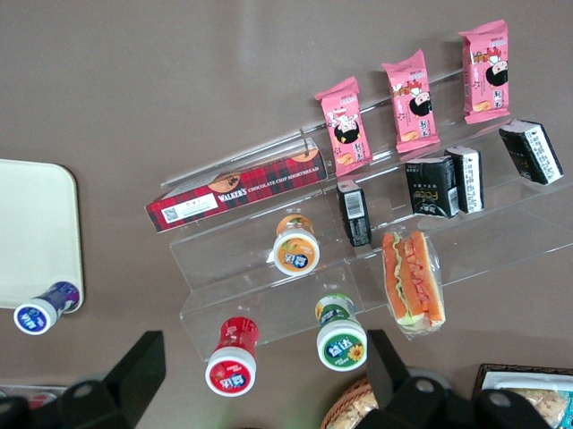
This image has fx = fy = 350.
**Would moving the gripper 30 cm in its pointing direction leave it still before the sandwich located at [414, 299]? (yes/no)**
No.

**How should I move, left or right, to get my gripper in line with the sandwich located at [414, 299]?**
Right.

